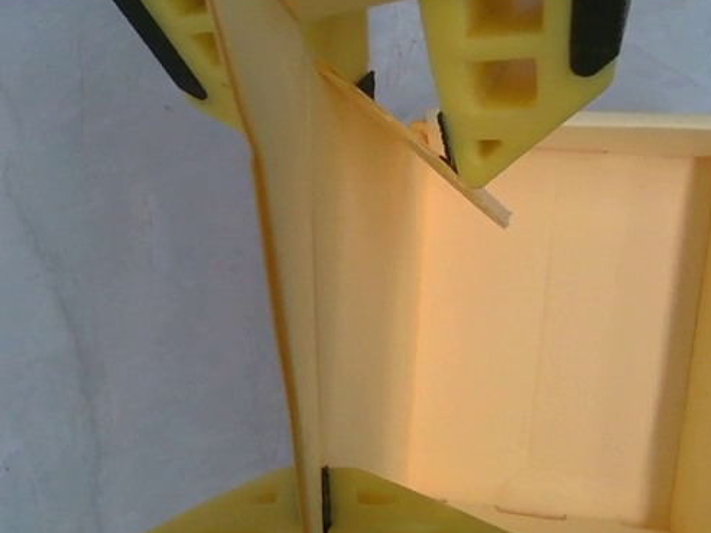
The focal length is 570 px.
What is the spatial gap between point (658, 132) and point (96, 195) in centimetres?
26.1

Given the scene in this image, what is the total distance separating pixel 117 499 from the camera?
0.305 meters

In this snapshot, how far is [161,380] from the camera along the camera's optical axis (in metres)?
0.293

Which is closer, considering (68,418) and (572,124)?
(572,124)

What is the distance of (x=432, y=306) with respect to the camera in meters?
0.234

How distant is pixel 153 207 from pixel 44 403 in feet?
0.453

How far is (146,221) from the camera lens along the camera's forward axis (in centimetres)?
29.1

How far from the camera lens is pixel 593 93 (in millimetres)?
86

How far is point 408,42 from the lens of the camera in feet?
0.821

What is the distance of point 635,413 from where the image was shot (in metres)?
0.224

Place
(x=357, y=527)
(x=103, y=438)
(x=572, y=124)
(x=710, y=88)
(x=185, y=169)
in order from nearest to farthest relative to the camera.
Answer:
(x=357, y=527) → (x=572, y=124) → (x=710, y=88) → (x=185, y=169) → (x=103, y=438)

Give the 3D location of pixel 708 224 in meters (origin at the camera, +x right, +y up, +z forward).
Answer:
(0.129, 0.015, 0.216)

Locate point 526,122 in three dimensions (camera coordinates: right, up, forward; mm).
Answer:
(27, 23, 93)

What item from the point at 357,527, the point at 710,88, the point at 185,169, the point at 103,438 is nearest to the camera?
the point at 357,527

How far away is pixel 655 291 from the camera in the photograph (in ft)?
0.725

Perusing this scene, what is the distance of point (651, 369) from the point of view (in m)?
0.222

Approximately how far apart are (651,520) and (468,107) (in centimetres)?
20.3

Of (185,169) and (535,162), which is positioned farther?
(185,169)

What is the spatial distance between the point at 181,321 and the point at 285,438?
0.263 ft

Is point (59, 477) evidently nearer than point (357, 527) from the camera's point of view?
No

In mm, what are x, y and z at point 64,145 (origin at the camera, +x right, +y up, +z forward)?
(-160, 67, 303)

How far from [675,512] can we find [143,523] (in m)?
0.257

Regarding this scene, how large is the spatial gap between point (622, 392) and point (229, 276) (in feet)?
0.591
